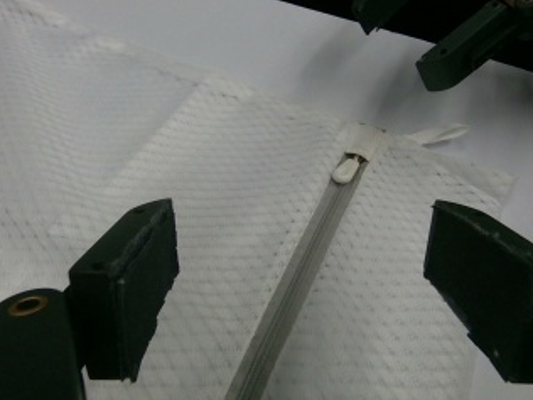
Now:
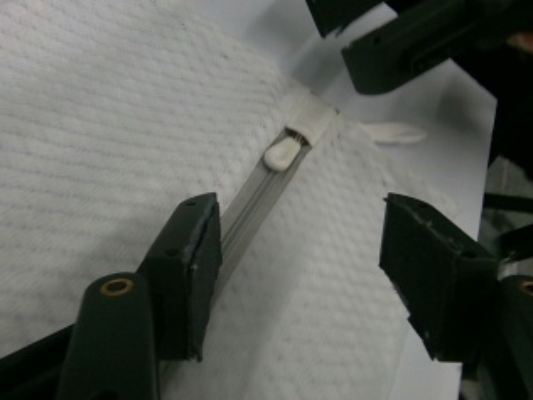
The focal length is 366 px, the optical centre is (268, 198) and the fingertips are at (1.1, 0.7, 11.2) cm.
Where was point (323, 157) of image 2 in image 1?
[379, 166]
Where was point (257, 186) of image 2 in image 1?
[331, 197]
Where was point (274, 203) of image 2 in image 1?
[346, 206]
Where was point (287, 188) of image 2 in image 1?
[354, 194]
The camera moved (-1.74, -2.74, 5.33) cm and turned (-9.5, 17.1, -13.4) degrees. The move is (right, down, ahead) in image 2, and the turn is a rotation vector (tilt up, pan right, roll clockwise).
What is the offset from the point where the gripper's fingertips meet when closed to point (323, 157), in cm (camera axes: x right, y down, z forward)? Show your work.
In image 1: (379, 166)
Lens distortion: small
With the camera's turn undone = (379, 166) rotated by (9.5, -17.1, 13.4) degrees = (280, 120)
Shift in x = 280 - 323 = -43 px
Pixels from centre = 280 - 268 = 12 px
Depth = (focal length * move right - pixels from centre * move ahead) / shift = (366 * (-1.74) - 12 * 5.33) / (-43) = (-636.84 - 63.96) / (-43) = -700.8 / (-43) = 16.3 cm
Right of the camera = (x - centre x) * depth / focal length = (323 - 268) * 16.3 / 366 = 2.4 cm
Down from the camera = (y - centre y) * depth / focal length = (157 - 198) * 16.3 / 366 = -1.8 cm
From the fingertips = (right, down, depth) - fingertips = (2.4, -1.8, 16.3) - (1.1, 0.7, 11.2) = (1.3, -2.5, 5.1) cm
Between the fingers? no
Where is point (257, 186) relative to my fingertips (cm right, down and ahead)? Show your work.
In image 1: (331, 197)
Lens distortion: small
With the camera's turn undone = (331, 197) rotated by (9.5, -17.1, 13.4) degrees = (227, 138)
Shift in y = 138 - 186 = -48 px
Pixels from centre = 138 - 198 = -60 px
Depth = (focal length * move down - pixels from centre * move ahead) / shift = (366 * (-2.74) - (-60) * 5.33) / (-48) = (-1002.84 - (-319.8)) / (-48) = -683.04 / (-48) = 14.2 cm
Right of the camera = (x - centre x) * depth / focal length = (257 - 268) * 14.2 / 366 = -0.4 cm
Down from the camera = (y - centre y) * depth / focal length = (186 - 198) * 14.2 / 366 = -0.5 cm
From the fingertips = (right, down, depth) - fingertips = (-0.4, -0.5, 14.2) - (1.1, 0.7, 11.2) = (-1.5, -1.2, 3.0) cm
Between the fingers? no
